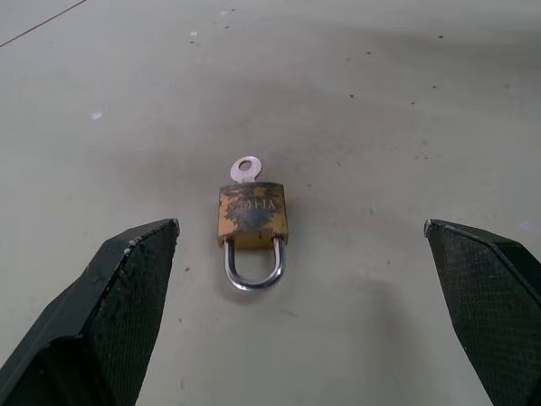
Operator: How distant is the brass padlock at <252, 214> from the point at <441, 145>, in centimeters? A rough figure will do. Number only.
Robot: 9
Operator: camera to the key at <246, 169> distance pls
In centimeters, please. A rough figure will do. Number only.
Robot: 14
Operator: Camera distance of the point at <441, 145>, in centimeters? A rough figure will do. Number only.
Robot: 15
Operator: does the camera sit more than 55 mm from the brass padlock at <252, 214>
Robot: Yes.
